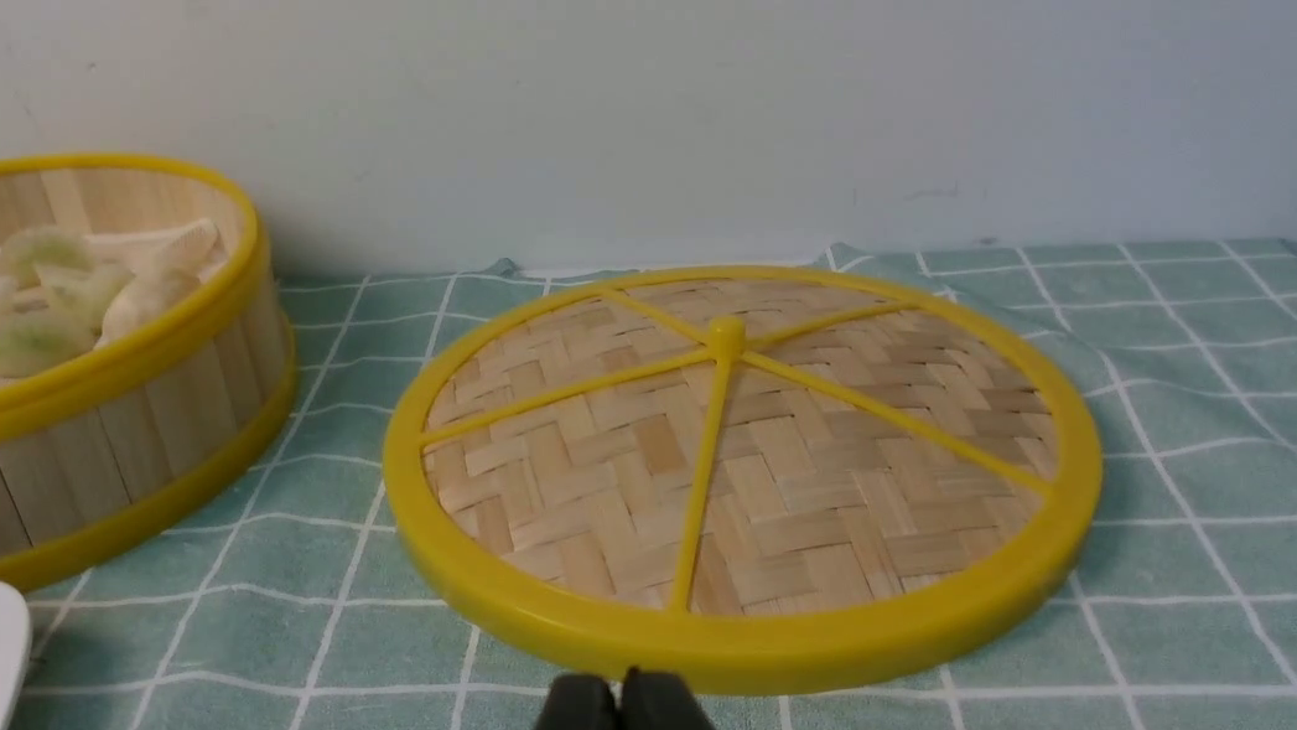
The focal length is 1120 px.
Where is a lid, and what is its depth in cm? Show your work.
Position in the image: (730, 448)
Opposite edges: (410, 545), (1074, 392)
Span in pixels = sqrt((1074 - 410)**2 + (545 - 392)**2) = 681 px
Physical span ~ 24.4 cm
Distance from the camera = focal length * physical span / span in pixels = 1120 * 24.4 / 681 = 40.1 cm
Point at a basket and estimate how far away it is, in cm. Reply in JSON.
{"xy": [3, 481], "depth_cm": 36.9}
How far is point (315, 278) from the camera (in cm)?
58.6
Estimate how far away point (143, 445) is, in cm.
39.7
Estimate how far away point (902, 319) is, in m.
0.45
